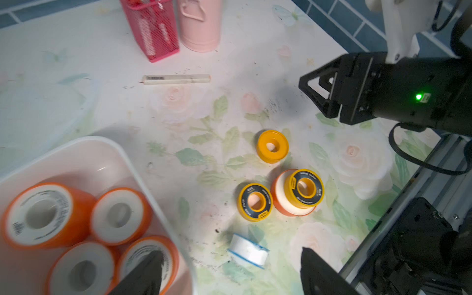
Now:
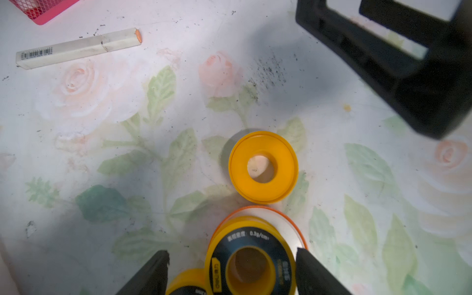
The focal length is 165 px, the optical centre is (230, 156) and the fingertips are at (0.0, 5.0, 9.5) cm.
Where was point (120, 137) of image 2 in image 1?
[199, 126]
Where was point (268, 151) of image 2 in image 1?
[276, 139]
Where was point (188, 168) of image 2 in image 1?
[235, 144]
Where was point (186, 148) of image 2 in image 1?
[234, 135]
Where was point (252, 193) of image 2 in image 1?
[269, 156]
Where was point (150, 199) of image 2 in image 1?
[216, 157]
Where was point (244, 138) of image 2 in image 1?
[264, 132]
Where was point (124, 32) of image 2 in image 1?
[203, 75]
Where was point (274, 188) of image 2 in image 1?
[279, 155]
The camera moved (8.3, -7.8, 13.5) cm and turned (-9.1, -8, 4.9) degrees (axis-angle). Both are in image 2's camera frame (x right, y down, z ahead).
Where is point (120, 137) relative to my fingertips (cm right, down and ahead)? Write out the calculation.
Match in image 1: (199, 126)
Lens distortion: small
Without the rotation = (199, 126) rotated by (9.1, 8, -4.9) degrees = (218, 101)
Parallax in x = 218 − 120 = 98 px
Pixels from centre = 218 − 230 = -12 px
Depth = (focal length × move right − pixels from centre × move ahead) ÷ parallax = (165 × 8.3 − (-12) × 13.5) ÷ 98 = (1369.5 − (-162)) ÷ 98 = 1531.5 ÷ 98 = 15.6 cm
Right of the camera = (x − centre x) × depth ÷ focal length = (120 − 230) × 15.6 ÷ 165 = -10.4 cm
Down from the camera = (y − centre y) × depth ÷ focal length = (137 − 156) × 15.6 ÷ 165 = -1.8 cm
Offset = (right, down, depth) − fingertips = (-10.4, -1.8, 15.6) − (0.0, 5.0, 9.5) = (-10.4, -6.8, 6.1) cm
Between the fingers? no
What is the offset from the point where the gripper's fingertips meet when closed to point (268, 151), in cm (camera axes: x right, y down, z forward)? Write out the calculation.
Match in image 1: (276, 139)
Lens distortion: small
Without the rotation = (276, 139) rotated by (9.1, 8, -4.9) degrees = (301, 105)
Parallax in y = 105 − 151 = -46 px
Pixels from centre = 105 − 156 = -51 px
Depth = (focal length × move down − pixels from centre × move ahead) ÷ parallax = (165 × (-7.8) − (-51) × 13.5) ÷ (-46) = (-1287 − (-688.5)) ÷ (-46) = -598.5 ÷ (-46) = 13.0 cm
Right of the camera = (x − centre x) × depth ÷ focal length = (268 − 230) × 13.0 ÷ 165 = 3.0 cm
Down from the camera = (y − centre y) × depth ÷ focal length = (151 − 156) × 13.0 ÷ 165 = -0.4 cm
Offset = (right, down, depth) − fingertips = (3.0, -0.4, 13.0) − (0.0, 5.0, 9.5) = (3.0, -5.4, 3.5) cm
Between the fingers? no
